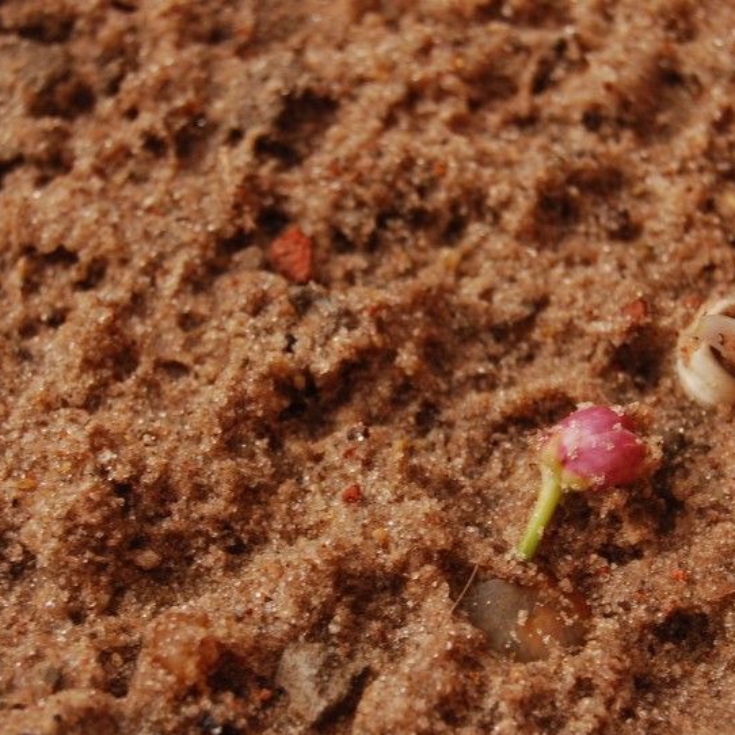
- Measure the pink flower bud at x=582, y=463 for me, longest side. (in mm) Roughly is fine.
- Maybe 10 millimetres.
- Estimate the pink flower bud at x=582, y=463's real width, not how big it looks in the image. (in mm) Roughly is fine.
- Around 5 millimetres, I'd say.
- How far from the camera would you say the pink flower bud at x=582, y=463 is, in mm? Roughly is fine.
- I'd say 98 millimetres.
- Give the depth of the green stem relative to the camera. (in mm) Roughly is fine.
- Roughly 98 millimetres from the viewpoint.
